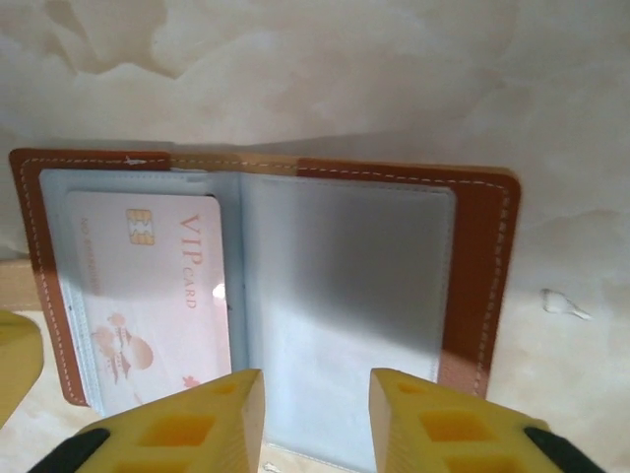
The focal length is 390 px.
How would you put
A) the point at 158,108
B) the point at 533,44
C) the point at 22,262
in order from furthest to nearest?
the point at 22,262, the point at 158,108, the point at 533,44

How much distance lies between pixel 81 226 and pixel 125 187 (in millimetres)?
23

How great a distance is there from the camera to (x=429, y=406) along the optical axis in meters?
0.07

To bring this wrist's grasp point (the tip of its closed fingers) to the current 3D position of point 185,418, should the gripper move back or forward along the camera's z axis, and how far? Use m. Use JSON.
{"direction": "back", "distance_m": 0.023}

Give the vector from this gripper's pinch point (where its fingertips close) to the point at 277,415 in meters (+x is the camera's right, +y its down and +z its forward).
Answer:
(-0.014, 0.025, 0.039)

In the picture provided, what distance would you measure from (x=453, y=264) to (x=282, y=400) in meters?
0.07

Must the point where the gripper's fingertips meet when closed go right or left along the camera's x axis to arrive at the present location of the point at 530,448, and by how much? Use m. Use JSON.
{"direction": "right", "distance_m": 0.032}

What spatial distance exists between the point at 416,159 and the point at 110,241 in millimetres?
99

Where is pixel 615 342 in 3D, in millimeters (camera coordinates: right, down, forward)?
(93, 32, 119)

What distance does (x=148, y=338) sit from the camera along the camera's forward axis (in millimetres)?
132

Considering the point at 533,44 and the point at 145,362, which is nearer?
the point at 533,44

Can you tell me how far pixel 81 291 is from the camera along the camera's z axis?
0.13 meters

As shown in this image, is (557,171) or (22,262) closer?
(557,171)

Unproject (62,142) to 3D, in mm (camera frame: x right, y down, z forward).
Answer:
(-86, -33, 130)

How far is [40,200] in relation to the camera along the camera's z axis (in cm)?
13.1

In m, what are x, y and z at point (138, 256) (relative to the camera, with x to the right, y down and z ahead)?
(-0.056, 0.005, 0.123)

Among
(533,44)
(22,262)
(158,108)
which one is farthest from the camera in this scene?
(22,262)

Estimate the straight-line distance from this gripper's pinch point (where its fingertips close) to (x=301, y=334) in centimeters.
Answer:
2.9

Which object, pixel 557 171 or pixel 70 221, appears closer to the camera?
pixel 557 171

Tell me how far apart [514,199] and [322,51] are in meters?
0.07

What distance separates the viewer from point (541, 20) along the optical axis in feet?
0.32

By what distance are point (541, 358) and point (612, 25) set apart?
0.10 meters

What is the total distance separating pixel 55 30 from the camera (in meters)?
0.12

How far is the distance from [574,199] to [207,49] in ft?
0.38

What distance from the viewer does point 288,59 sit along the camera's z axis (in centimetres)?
11.1

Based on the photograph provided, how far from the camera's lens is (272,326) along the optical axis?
12.2 cm

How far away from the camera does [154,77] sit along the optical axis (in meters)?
0.12
